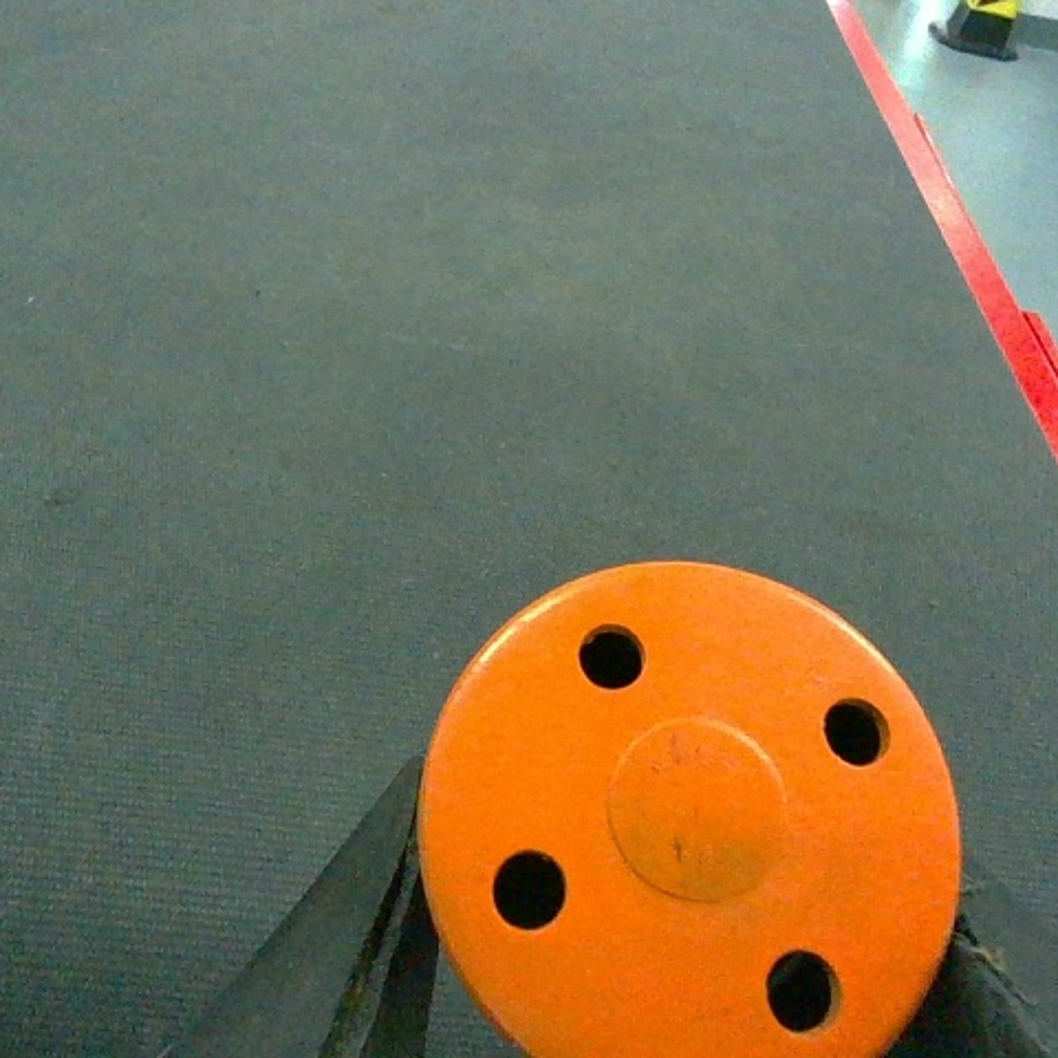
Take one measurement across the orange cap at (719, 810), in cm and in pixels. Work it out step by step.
Actual size ≈ 4.4 cm
Edge pixels: (419, 810), (955, 810)
Size in pixels = 955 − 419 = 536 px
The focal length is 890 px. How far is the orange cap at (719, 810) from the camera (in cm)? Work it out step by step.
Distance = focal length × actual size / size in pixels = 890 × 4.4 / 536 = 7.3 cm
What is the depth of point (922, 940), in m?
0.070
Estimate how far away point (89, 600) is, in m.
0.263
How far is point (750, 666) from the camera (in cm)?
7.4
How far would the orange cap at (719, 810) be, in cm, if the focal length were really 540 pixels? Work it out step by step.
Distance = focal length × actual size / size in pixels = 540 × 4.4 / 536 = 4.4 cm
